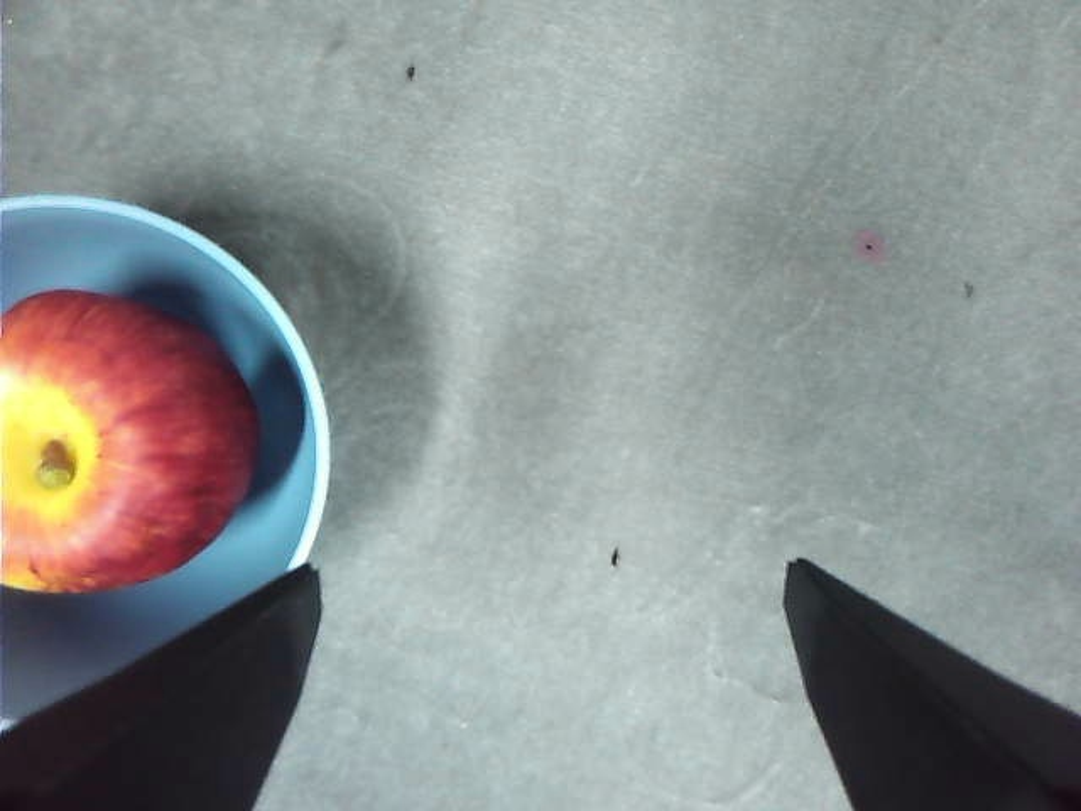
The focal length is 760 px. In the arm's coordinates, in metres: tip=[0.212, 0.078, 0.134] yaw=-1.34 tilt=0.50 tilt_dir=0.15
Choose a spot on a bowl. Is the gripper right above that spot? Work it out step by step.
Bowl: at (254, 338)
Where the gripper would land: (537, 543)
Gap right in the picture ≈ -0.085 m
Gap up in the picture ≈ 0.060 m
Picture right, in the arm's axes = (cos(yaw), sin(yaw)) = (cos(-1.34), sin(-1.34)) = (0.229, -0.973)
Picture up, in the arm's axes = (-sin(yaw), cos(yaw)) = (0.973, 0.229)
Move = gap right · picture right + gap up · picture up = -0.085 · (0.229, -0.973) + 0.060 · (0.973, 0.229) = (0.039, 0.096) m
Target = tip + move = (0.212, 0.078) + (0.039, 0.096) = (0.251, 0.174) m
Length of the move = √(0.039² + 0.096²) = 0.104 m
Lined up (within 0.02 m)? 0.104 ≥ 0.02, so no
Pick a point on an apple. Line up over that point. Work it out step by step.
Apple: at (119, 440)
Where the gripper would land: (537, 543)
Gap right in the picture ≈ -0.094 m
Gap up in the picture ≈ 0.026 m
Picture right, in the arm's axes = (cos(yaw), sin(yaw)) = (cos(-1.34), sin(-1.34)) = (0.229, -0.973)
Picture up, in the arm's axes = (-sin(yaw), cos(yaw)) = (0.973, 0.229)
Move = gap right · picture right + gap up · picture up = -0.094 · (0.229, -0.973) + 0.026 · (0.973, 0.229) = (0.004, 0.097) m
Target = tip + move = (0.212, 0.078) + (0.004, 0.097) = (0.216, 0.175) m
Length of the move = √(0.004² + 0.097²) = 0.097 m
Lined up already (within 0.02 m)? 0.097 ≥ 0.02, so no
